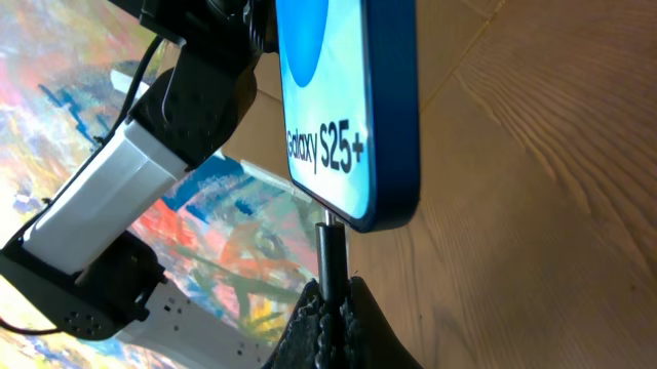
(1) Point (334, 261) and point (62, 302): how much farther off is the second one?
Solution: about 8.2 in
(2) Which one is more distant from the lens: point (93, 144) or point (197, 128)?
Solution: point (93, 144)
(3) Along the viewing direction, how far away is point (650, 106)?
Solution: about 12.2 in
(4) depth of point (91, 95)
Solution: about 35.0 in
